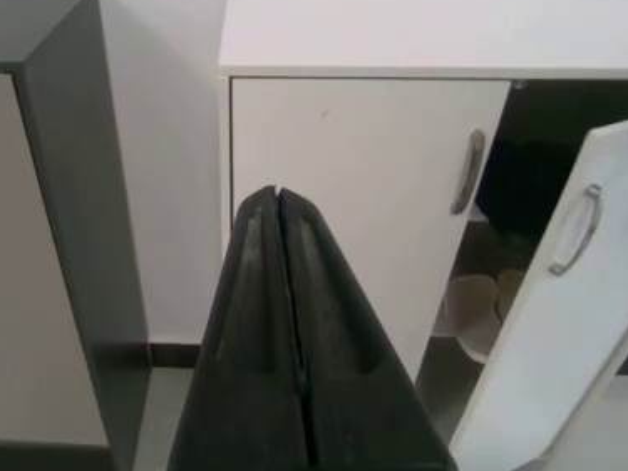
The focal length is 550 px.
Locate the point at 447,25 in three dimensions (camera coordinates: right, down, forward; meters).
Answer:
(0.131, -0.209, 0.577)

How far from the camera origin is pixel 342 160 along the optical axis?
1.765ft

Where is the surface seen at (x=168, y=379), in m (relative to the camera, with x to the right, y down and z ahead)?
(-0.295, 0.291, 1.094)

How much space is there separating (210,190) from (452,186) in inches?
16.50

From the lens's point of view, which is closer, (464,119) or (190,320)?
(464,119)

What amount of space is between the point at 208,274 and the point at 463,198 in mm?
530

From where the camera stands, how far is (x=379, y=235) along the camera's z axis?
23.75 inches

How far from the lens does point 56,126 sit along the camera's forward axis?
53.3 cm

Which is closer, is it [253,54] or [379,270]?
[253,54]

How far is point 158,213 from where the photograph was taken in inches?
34.94

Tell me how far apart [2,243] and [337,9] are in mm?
442

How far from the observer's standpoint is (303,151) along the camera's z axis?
1.733 feet

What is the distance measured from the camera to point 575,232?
0.519 meters

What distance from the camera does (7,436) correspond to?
79.5cm

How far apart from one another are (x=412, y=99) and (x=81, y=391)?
0.574 meters

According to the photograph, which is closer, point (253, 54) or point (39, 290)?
point (253, 54)

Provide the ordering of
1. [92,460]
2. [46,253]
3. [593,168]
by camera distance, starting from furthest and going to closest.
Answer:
[92,460] → [46,253] → [593,168]

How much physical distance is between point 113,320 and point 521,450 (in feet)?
2.010

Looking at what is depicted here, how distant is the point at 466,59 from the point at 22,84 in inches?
15.38

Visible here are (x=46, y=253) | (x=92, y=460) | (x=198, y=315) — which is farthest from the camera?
(x=198, y=315)

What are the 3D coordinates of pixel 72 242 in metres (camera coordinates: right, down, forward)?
(-0.272, 0.008, 0.596)

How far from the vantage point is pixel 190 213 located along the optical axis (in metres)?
0.894

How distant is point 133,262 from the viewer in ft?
2.982
